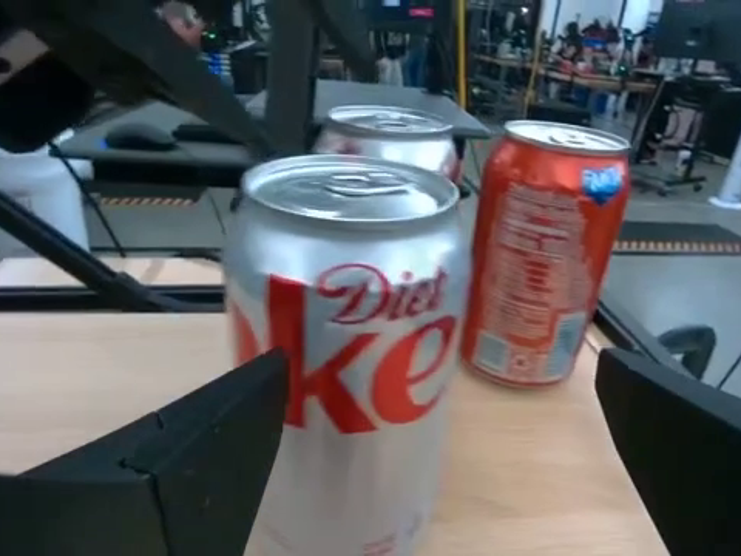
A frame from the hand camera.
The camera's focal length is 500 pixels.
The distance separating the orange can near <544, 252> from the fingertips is 5 inches.
